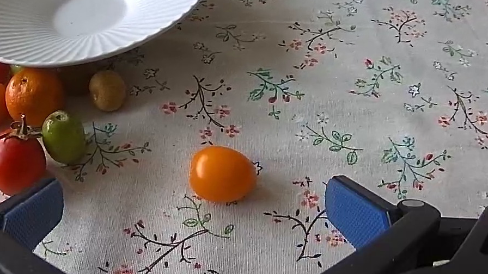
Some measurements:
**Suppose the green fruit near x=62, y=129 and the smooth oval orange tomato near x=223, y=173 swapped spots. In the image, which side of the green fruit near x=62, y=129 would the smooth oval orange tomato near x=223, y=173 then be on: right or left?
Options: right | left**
left

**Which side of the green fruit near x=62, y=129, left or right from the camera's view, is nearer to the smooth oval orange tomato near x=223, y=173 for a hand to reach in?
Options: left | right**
right

